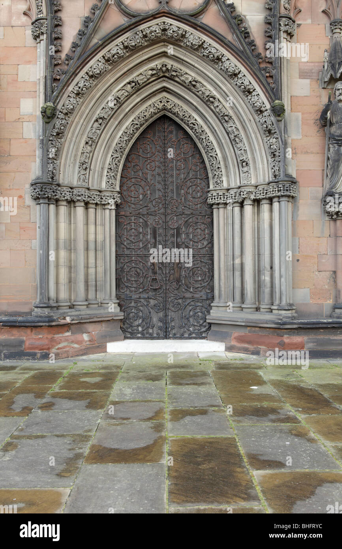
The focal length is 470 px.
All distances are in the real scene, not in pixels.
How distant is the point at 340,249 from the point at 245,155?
7.63ft

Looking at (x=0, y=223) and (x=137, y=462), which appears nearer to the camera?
(x=137, y=462)

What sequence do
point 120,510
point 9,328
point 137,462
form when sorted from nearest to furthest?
point 120,510, point 137,462, point 9,328

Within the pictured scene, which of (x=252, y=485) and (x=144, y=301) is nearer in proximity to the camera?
(x=252, y=485)

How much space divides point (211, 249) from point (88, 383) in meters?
3.90

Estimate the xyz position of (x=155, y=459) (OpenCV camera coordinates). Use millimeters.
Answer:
(-124, 1469, 3709)

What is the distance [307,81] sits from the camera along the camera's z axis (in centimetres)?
807

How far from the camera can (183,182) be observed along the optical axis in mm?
8961

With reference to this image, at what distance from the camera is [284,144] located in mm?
7855

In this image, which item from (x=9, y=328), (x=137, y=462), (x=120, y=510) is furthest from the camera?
(x=9, y=328)

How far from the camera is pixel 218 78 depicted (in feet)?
27.2

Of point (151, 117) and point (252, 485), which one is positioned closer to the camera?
point (252, 485)

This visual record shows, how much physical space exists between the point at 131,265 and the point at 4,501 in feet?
20.1

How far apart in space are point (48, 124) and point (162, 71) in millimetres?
2328

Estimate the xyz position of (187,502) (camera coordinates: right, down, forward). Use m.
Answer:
(0.11, 1.47, 3.03)

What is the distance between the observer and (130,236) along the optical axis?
352 inches

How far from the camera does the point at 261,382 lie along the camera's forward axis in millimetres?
6145

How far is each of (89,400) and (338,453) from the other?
2.75 metres

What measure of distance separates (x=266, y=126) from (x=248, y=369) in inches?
161

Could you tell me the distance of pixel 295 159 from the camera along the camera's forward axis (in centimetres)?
802

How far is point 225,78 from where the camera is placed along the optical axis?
827 centimetres

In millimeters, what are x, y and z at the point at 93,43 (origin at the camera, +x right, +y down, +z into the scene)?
(-1336, -3979, 8055)

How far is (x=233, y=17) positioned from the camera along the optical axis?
26.4ft
